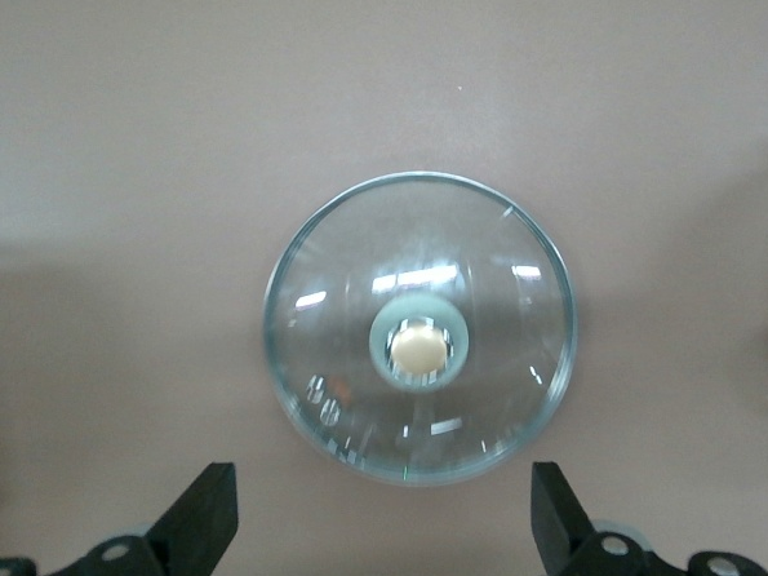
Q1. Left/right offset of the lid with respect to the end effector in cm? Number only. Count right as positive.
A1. +1.2

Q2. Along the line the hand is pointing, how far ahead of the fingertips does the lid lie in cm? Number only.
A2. 17.1

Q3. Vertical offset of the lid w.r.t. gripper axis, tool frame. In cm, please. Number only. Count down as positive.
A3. -0.8

